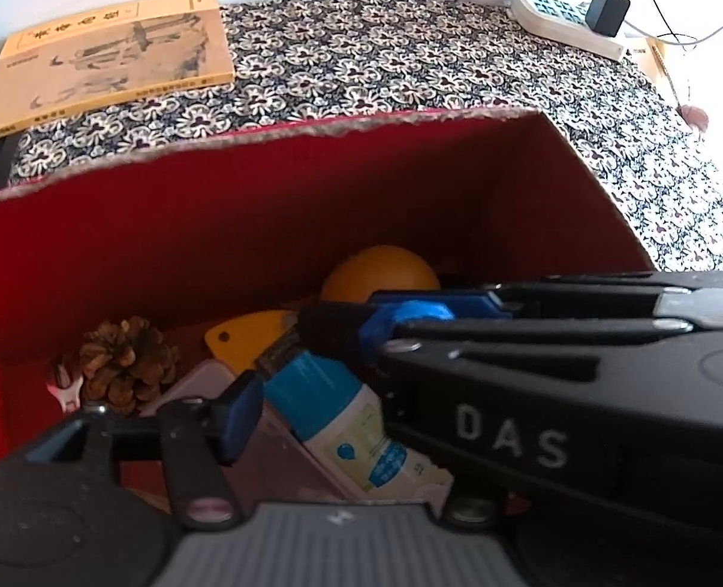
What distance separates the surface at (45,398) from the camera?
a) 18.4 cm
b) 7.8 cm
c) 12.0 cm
a) 18.4 cm
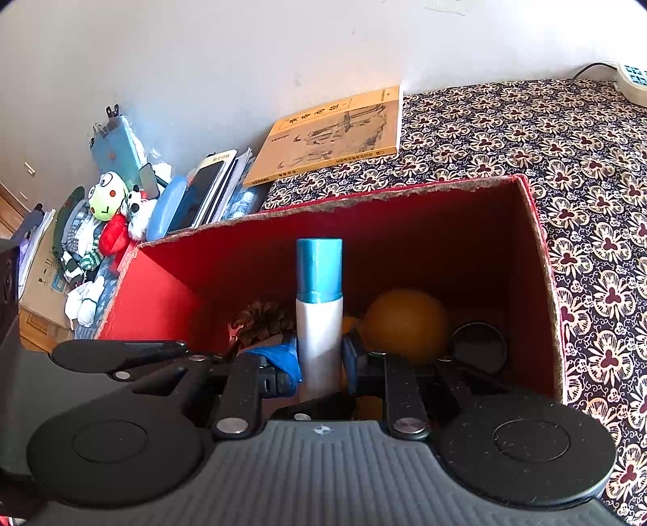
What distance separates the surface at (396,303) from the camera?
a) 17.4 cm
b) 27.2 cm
a) 17.4 cm
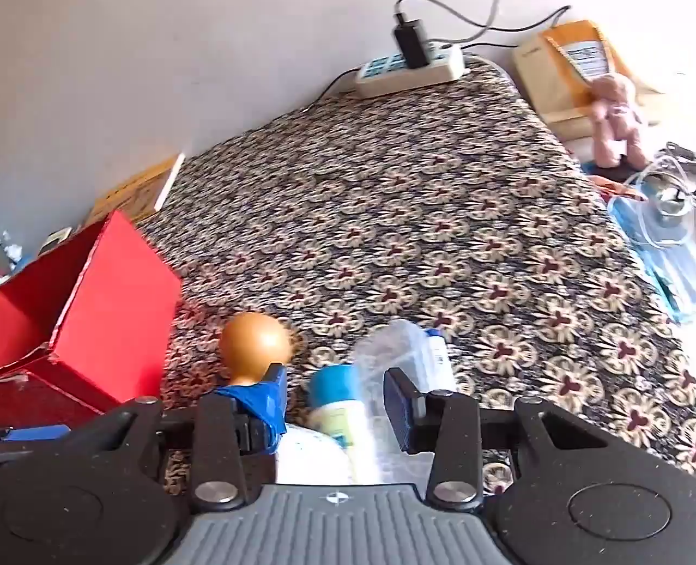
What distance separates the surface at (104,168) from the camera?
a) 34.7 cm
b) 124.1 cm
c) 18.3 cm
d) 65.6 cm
d) 65.6 cm
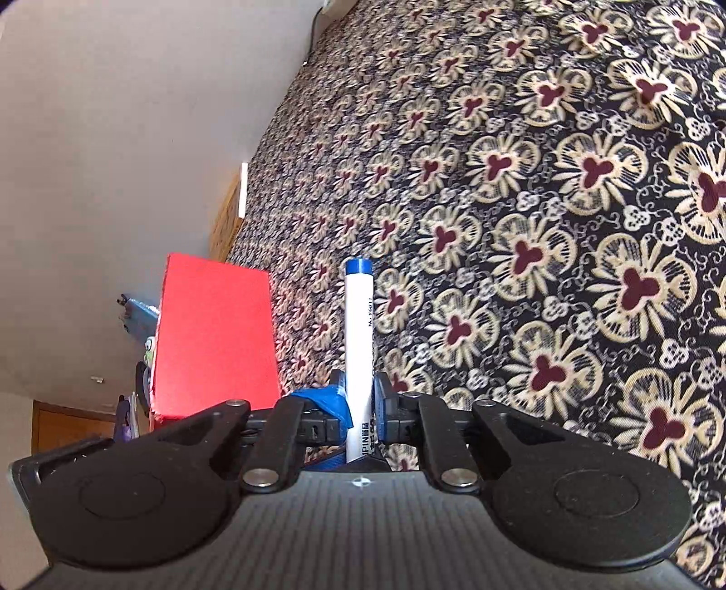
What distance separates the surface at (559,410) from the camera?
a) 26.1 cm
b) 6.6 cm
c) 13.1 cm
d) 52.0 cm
c) 13.1 cm
